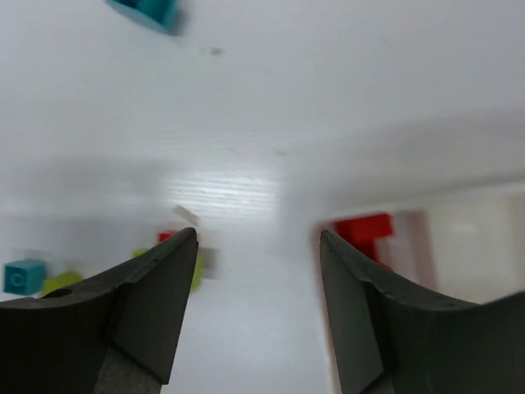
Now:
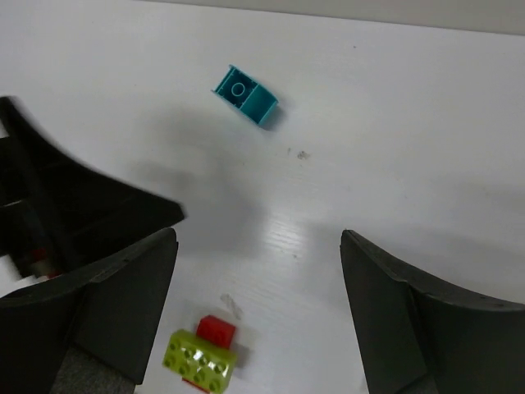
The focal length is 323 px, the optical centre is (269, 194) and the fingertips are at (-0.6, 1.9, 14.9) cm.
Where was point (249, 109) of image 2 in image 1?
[148, 10]
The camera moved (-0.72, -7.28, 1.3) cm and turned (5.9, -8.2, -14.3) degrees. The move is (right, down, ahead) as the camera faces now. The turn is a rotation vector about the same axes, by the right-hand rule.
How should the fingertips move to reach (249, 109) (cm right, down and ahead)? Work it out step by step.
Match in image 1: (148, 10)
Lens distortion: small
Corrected for the turn = (148, 10) rotated by (-5.9, 8.2, 14.3) degrees = (243, 40)
Shift in y = 40 − 109 = -69 px
Pixels from centre = 40 − 194 = -154 px
Depth = (focal length × move down − pixels from centre × move ahead) / shift = (323 × (-7.28) − (-154) × 1.3) / (-69) = (-2351.44 − (-200.2)) / (-69) = -2151.24 / (-69) = 31.2 cm
Right of the camera = (x − centre x) × depth / focal length = (249 − 269) × 31.2 / 323 = -1.9 cm
Down from the camera = (y − centre y) × depth / focal length = (109 − 194) × 31.2 / 323 = -8.2 cm
From the fingertips = (right, down, depth) − fingertips = (-1.9, -8.2, 31.2) − (-0.6, 1.9, 14.9) = (-1.3, -10.1, 16.3) cm
Is that point where the fingertips would close? no
